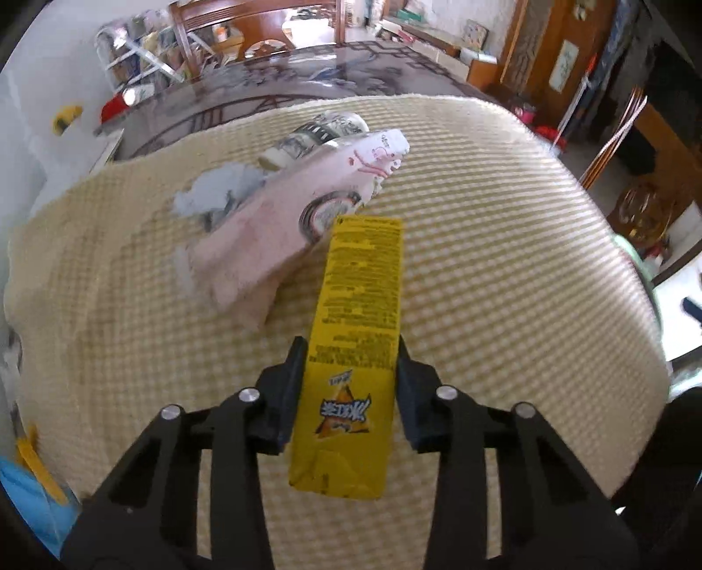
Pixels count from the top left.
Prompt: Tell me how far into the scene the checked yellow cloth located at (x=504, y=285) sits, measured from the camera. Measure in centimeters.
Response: Depth: 18.9 centimeters.

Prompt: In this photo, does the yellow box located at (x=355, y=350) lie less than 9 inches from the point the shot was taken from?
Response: Yes.

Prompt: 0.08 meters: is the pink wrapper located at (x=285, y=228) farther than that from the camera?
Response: Yes.

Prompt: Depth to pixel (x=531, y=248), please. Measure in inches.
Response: It's 8.2 inches away.

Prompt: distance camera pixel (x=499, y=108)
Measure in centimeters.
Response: 32.8 centimeters.

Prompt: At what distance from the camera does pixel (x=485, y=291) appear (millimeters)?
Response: The depth is 187 millimeters.

